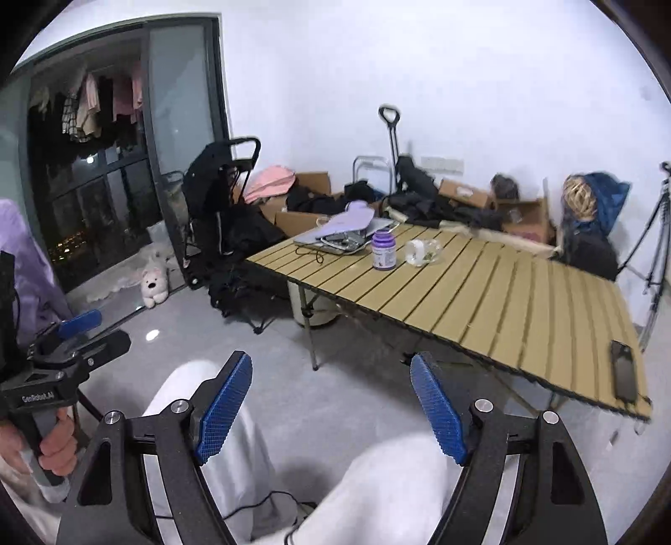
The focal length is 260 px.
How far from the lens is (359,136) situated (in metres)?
1.459

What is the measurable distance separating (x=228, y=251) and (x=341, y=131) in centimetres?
107.8

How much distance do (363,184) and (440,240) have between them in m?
0.614

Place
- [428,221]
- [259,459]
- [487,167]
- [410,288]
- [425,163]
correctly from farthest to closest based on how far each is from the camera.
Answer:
[425,163] → [487,167] → [428,221] → [410,288] → [259,459]

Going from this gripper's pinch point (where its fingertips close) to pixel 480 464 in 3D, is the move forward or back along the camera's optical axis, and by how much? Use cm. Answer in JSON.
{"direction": "back", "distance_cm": 8.0}

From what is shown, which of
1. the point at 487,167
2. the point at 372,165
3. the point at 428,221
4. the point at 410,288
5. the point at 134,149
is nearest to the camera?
the point at 410,288

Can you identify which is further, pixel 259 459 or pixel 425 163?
pixel 425 163

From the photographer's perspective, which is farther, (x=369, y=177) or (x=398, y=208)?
(x=369, y=177)

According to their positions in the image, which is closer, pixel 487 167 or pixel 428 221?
pixel 428 221

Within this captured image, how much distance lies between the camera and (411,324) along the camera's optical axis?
0.466m

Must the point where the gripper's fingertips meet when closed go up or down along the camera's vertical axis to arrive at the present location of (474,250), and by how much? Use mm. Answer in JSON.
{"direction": "up", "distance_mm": 144}

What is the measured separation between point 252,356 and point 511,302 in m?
1.034

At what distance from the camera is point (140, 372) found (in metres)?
1.043

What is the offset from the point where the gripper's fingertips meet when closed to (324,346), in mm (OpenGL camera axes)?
(-28, -235, -999)

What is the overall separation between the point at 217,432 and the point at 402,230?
0.923m

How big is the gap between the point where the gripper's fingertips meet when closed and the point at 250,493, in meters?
0.320

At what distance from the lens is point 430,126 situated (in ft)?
3.760

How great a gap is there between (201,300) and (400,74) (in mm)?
1905

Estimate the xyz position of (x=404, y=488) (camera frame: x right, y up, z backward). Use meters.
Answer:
(0.077, -0.216, -0.204)

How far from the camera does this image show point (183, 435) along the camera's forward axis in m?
0.061

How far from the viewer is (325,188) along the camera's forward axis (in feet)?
5.935

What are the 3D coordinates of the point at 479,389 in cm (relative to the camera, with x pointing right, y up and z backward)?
(55.2, -38.8, -79.6)

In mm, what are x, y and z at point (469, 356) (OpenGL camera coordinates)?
(236, -122, -387)

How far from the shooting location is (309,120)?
1.631 meters

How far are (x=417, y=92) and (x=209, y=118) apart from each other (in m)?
1.523

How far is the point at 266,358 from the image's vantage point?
110.0 centimetres

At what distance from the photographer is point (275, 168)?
5.839 ft
